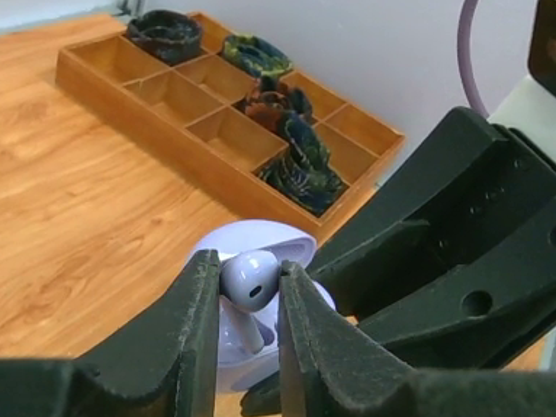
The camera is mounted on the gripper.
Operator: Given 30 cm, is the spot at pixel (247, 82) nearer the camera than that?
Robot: No.
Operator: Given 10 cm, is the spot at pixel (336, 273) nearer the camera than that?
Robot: No.
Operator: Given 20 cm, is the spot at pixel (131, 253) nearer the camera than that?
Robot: No.
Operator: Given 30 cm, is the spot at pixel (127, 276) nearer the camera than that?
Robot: No.
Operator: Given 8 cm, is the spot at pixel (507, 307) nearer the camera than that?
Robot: No.
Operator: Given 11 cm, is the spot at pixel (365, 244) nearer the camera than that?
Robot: No.
